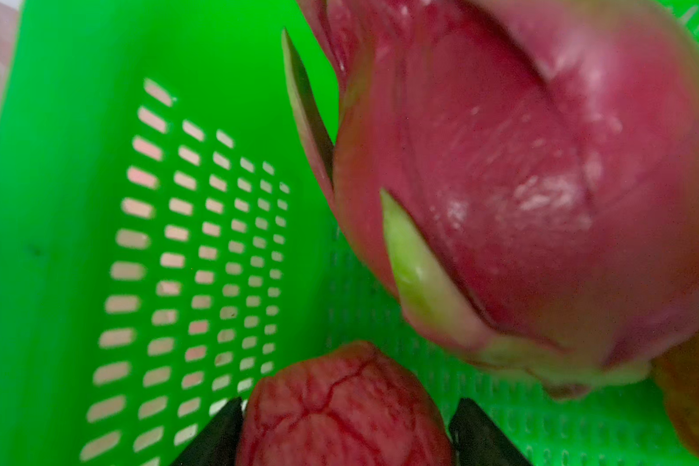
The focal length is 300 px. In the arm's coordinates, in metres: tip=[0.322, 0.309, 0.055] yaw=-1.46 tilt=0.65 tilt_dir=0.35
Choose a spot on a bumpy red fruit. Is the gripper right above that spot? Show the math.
Bumpy red fruit: at (345, 445)
Going straight down, the gripper lands at: (352, 414)
Error right in the picture ≈ 0.002 m
Error up in the picture ≈ 0.001 m
Picture right, in the arm's axes = (cos(yaw), sin(yaw)) = (cos(-1.46), sin(-1.46)) = (0.111, -0.994)
Picture up, in the arm's axes = (-sin(yaw), cos(yaw)) = (0.994, 0.111)
Move = error right × picture right + error up × picture up = 0.002 × (0.111, -0.994) + 0.001 × (0.994, 0.111) = (0.001, -0.002) m
Goal = tip + move = (0.322, 0.309) + (0.001, -0.002) = (0.323, 0.307) m
Length of the move = √(0.001² + (-0.002)²) = 0.002 m
Lined up (within 0.02 m)? 0.002 < 0.02, so yes
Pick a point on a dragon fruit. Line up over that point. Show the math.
Dragon fruit: at (541, 193)
Going straight down, the gripper lands at: (352, 414)
Error right in the picture ≈ 0.041 m
Error up in the picture ≈ 0.051 m
Picture right, in the arm's axes = (cos(yaw), sin(yaw)) = (cos(-1.46), sin(-1.46)) = (0.111, -0.994)
Picture up, in the arm's axes = (-sin(yaw), cos(yaw)) = (0.994, 0.111)
Move = error right × picture right + error up × picture up = 0.041 × (0.111, -0.994) + 0.051 × (0.994, 0.111) = (0.055, -0.035) m
Goal = tip + move = (0.322, 0.309) + (0.055, -0.035) = (0.377, 0.274) m
Length of the move = √(0.055² + (-0.035)²) = 0.065 m
Lined up before the move (within 0.02 m)? 0.065 ≥ 0.02, so no
